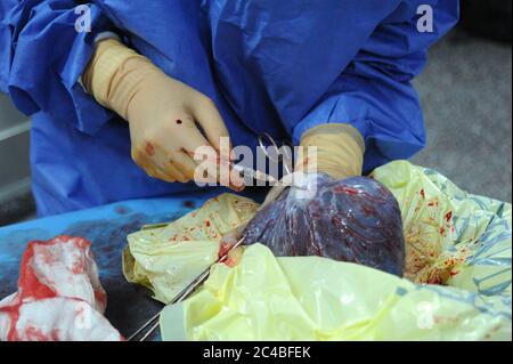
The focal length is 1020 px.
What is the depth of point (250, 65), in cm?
119.2
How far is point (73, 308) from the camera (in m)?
0.942
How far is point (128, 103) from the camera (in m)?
1.156
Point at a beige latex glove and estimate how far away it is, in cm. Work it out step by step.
Location: (159, 114)
Opposite edges: (95, 53), (239, 188)
Size in the image = √((239 − 95)² + (188 − 53)²) = 197 px
True size ≈ 22.0 cm
Distance = focal length × true size ÷ size in the image = 1020 × 22.0 ÷ 197 = 113.9 cm
